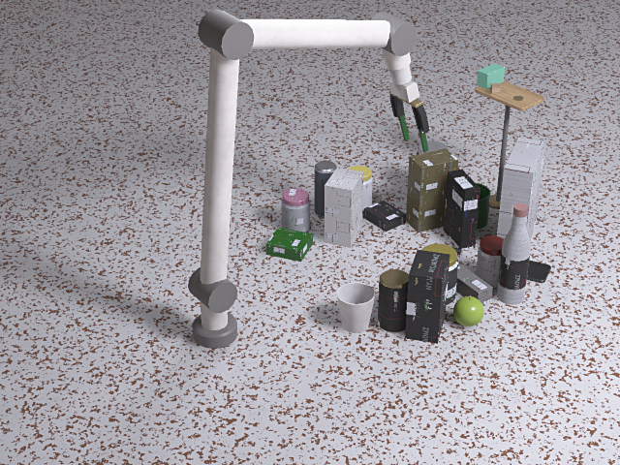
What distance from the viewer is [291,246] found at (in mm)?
2575

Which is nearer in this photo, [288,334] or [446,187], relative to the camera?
[288,334]

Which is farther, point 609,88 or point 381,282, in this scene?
point 609,88

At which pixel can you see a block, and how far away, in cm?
[490, 76], 263.5 cm

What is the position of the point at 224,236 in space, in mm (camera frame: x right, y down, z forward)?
(-168, 9, 2200)

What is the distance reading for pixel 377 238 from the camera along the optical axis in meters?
2.657

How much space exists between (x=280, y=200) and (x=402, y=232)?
0.332 metres

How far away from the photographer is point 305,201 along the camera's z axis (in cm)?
262.9

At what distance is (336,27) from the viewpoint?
2.168m

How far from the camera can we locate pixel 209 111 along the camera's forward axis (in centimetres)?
207.7

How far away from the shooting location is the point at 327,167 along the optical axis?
2.675 m

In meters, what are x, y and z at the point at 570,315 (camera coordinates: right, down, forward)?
(0.557, 0.177, 2.403)

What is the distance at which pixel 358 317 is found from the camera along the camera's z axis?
232.2cm

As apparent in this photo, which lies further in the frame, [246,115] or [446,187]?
[246,115]

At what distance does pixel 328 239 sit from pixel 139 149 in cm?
68.4

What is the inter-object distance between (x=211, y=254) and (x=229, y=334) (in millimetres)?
191

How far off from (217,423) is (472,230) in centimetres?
81.1

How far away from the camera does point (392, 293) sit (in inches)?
90.30

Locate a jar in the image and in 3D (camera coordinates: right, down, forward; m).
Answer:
[295, 209], at (-0.033, -0.053, 2.627)
